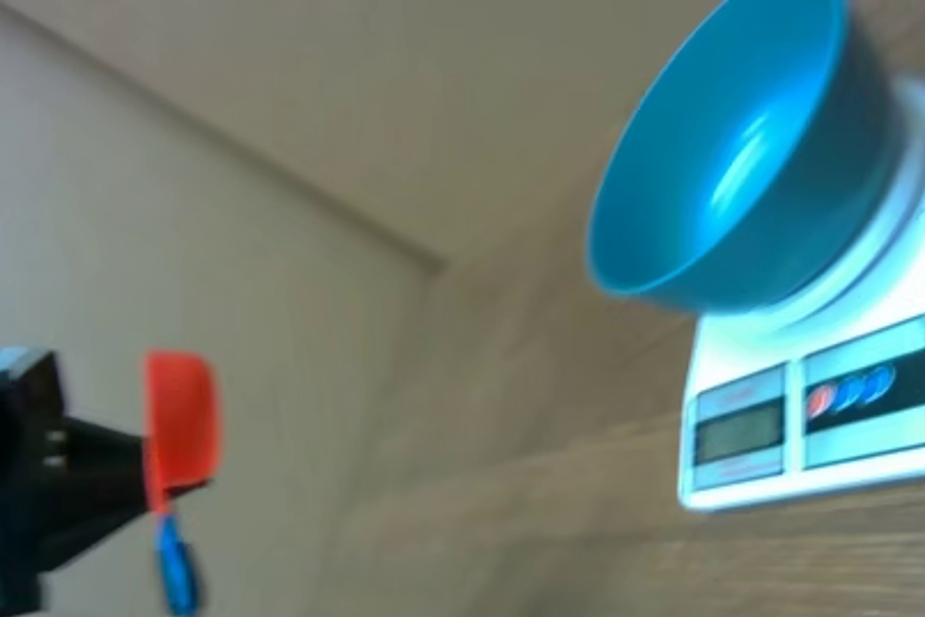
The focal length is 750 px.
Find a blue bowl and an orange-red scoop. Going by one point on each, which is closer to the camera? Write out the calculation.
Blue bowl: at (717, 159), depth ≈ 41.0 cm
Orange-red scoop: at (182, 448), depth ≈ 33.2 cm
Comparison: 33.2 < 41.0
Answer: orange-red scoop
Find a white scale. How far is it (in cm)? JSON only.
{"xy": [829, 388], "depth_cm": 32.6}
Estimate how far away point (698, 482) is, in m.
0.38
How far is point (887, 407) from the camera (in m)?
0.30
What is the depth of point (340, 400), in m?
1.03
